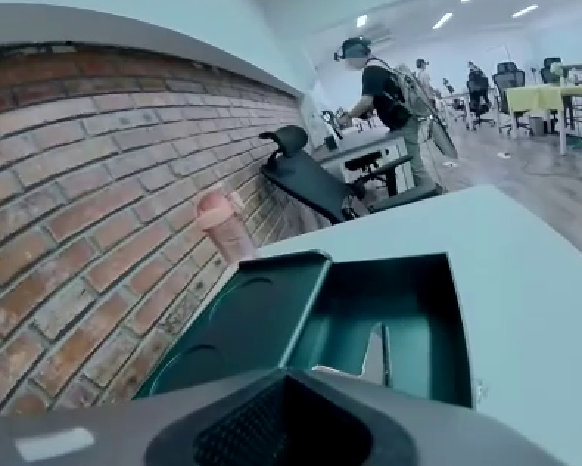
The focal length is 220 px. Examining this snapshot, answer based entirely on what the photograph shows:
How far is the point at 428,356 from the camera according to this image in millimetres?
168

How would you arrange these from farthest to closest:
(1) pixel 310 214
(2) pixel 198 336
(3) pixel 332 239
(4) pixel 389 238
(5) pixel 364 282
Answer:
(1) pixel 310 214, (3) pixel 332 239, (4) pixel 389 238, (5) pixel 364 282, (2) pixel 198 336

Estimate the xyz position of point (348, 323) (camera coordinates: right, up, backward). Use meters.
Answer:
(0.068, -0.106, -0.243)

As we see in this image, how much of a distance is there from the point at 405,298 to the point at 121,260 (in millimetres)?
516

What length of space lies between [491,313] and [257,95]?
5.658ft

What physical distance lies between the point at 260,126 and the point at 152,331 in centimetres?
127.9

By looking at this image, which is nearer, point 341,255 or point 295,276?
point 295,276

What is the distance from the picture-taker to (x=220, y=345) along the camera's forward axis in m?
0.190

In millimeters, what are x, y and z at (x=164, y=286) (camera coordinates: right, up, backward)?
(-301, -122, -473)

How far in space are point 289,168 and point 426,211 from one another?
0.835 meters

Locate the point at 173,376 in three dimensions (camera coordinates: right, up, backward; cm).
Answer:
(-11.6, -13.8, -17.5)

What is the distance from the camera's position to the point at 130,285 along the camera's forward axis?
0.398m

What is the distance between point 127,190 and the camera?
45.3 centimetres

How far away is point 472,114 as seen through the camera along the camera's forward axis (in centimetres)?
378.7

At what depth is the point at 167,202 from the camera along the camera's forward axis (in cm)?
55.6

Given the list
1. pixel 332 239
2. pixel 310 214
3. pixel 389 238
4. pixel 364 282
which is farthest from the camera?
pixel 310 214

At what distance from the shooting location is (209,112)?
867 millimetres

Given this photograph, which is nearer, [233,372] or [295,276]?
[233,372]

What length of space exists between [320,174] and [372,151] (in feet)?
1.930

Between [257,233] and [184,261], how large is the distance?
0.422 metres

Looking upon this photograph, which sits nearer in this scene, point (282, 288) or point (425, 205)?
point (282, 288)

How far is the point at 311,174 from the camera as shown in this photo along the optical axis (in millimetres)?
1194

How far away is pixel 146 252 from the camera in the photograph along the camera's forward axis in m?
0.458
